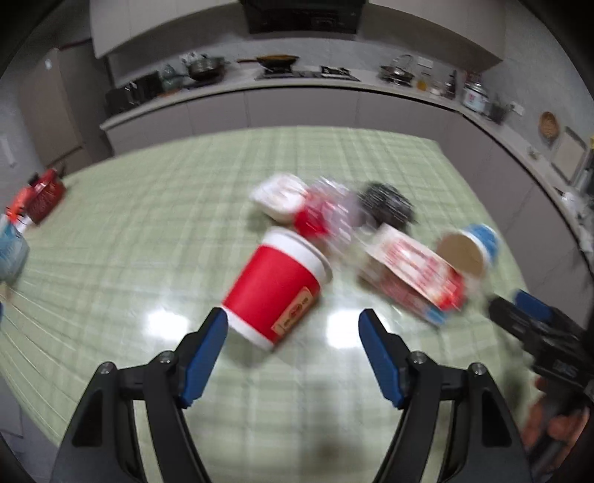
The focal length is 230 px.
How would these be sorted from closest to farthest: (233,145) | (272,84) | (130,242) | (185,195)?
(130,242)
(185,195)
(233,145)
(272,84)

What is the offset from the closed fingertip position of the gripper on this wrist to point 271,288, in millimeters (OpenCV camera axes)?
(-12, -9, 33)

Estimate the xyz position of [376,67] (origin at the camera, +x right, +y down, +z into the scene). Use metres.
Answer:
(0.775, -1.657, 1.411)

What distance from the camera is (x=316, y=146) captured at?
0.40 m

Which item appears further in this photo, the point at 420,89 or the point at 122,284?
the point at 420,89

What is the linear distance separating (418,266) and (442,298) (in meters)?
0.04

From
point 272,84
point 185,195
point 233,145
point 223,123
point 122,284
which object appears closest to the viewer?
point 122,284

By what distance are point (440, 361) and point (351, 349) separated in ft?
0.30

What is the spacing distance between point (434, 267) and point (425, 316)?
0.05m

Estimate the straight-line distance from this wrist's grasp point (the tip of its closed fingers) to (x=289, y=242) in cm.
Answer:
6.1

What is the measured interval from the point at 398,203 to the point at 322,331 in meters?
0.17

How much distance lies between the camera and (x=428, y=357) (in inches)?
2.80

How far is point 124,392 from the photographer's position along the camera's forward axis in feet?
0.19

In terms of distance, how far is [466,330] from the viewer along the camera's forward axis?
176mm

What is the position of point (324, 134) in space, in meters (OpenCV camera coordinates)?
(0.075, -0.255, 0.436)

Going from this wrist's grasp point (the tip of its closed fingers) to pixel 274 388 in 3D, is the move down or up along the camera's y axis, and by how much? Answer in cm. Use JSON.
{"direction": "down", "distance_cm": 7.6}

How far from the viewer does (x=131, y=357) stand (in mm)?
172

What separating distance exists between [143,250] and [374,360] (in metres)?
0.29

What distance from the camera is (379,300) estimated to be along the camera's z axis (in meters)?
0.21

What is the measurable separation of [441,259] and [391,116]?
1.63 meters

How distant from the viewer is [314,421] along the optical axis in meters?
0.14

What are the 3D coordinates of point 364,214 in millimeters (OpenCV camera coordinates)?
(83, -44, 241)

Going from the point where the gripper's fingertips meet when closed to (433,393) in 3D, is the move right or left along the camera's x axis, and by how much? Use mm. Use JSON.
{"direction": "right", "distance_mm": 48}

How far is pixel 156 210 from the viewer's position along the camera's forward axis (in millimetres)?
307

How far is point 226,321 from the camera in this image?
0.11m

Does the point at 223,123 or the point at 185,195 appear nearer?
the point at 185,195

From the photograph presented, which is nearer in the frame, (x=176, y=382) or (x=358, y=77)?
(x=176, y=382)
